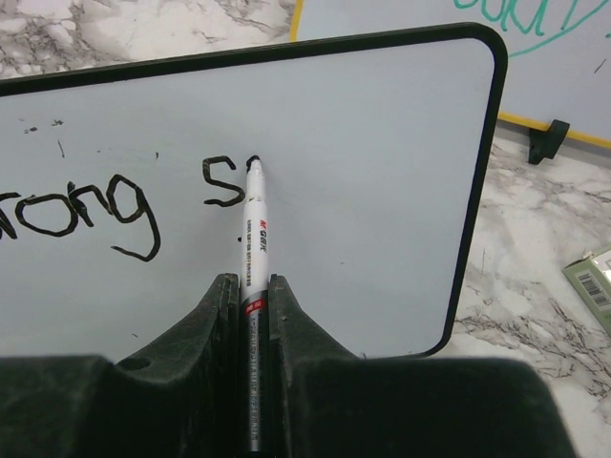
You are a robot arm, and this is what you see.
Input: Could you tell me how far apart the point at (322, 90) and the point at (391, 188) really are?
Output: 64 millimetres
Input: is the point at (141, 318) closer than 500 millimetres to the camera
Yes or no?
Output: yes
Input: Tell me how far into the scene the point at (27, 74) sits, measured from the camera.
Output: 373 millimetres
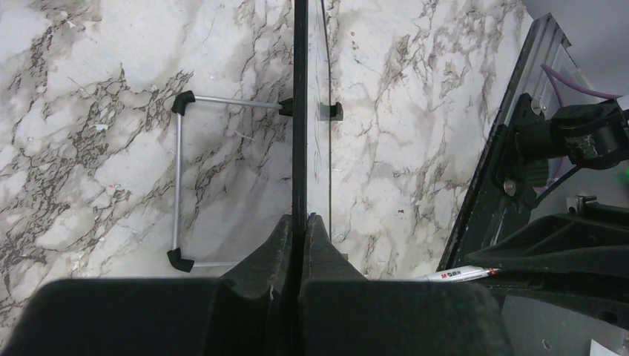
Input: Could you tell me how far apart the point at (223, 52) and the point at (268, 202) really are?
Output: 155 millimetres
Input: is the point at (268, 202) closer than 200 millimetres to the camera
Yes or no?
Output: no
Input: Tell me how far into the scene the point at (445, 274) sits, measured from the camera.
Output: 235 millimetres
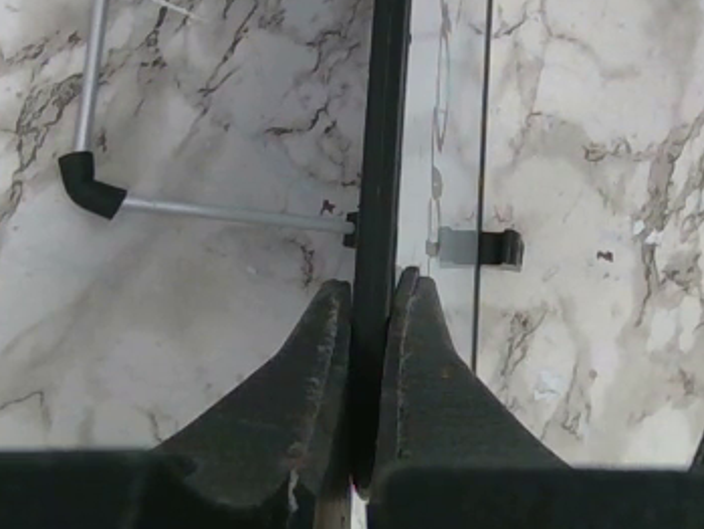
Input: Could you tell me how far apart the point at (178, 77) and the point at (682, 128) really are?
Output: 252 millimetres
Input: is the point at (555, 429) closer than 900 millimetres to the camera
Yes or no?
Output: yes
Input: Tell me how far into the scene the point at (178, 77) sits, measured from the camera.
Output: 308 millimetres
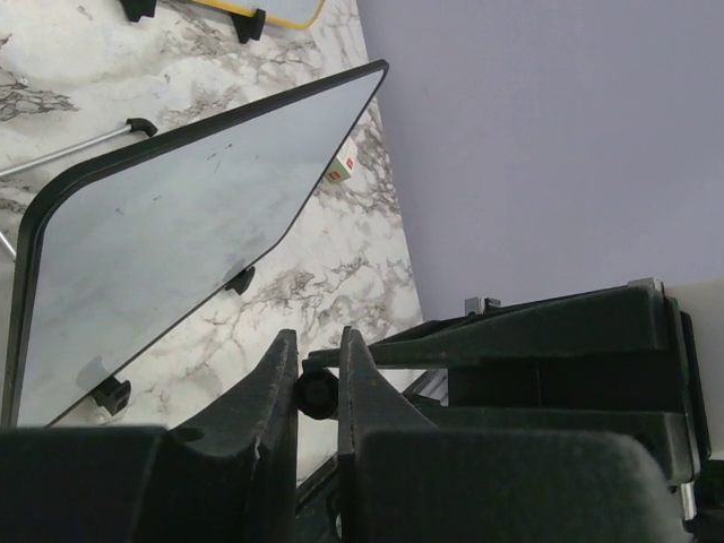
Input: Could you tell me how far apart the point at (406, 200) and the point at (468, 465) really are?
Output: 864 millimetres
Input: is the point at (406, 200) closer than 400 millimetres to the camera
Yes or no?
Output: no
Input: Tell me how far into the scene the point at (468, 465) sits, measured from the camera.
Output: 33 millimetres
